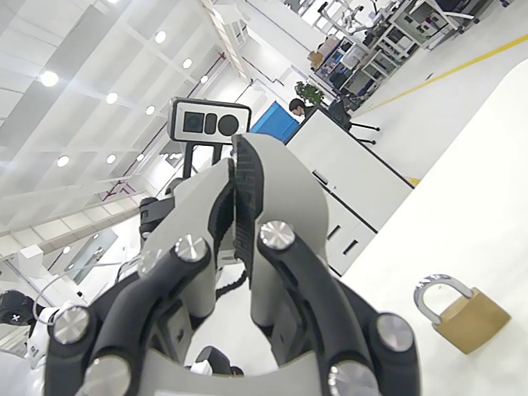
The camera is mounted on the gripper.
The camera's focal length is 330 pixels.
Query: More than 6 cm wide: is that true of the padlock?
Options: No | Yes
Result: No
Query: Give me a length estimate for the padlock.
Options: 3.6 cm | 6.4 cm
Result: 6.4 cm
